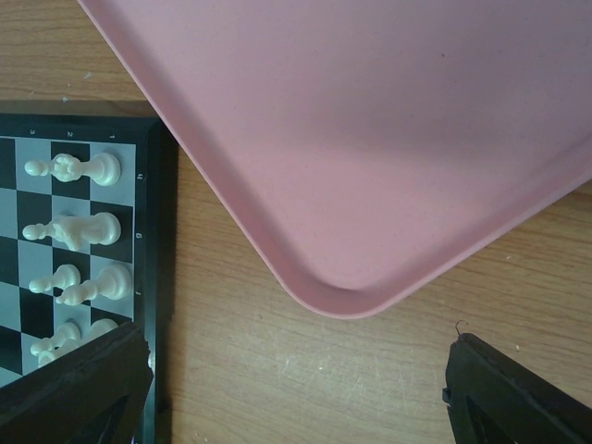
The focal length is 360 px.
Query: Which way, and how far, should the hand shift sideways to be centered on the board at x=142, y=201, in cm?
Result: Close to 8.4 cm left.
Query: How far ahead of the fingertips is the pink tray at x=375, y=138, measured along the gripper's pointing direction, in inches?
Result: About 3.5 in.
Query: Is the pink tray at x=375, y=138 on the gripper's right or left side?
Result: Should be right.
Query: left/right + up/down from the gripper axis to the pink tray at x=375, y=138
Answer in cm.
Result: Move the gripper 3.2 cm right and 3.6 cm up.
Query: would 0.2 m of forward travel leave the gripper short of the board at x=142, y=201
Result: No
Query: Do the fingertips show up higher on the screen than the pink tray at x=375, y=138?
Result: No.
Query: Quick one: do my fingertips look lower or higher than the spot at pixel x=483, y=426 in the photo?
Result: In the photo, the fingertips appear higher than the spot at pixel x=483, y=426.
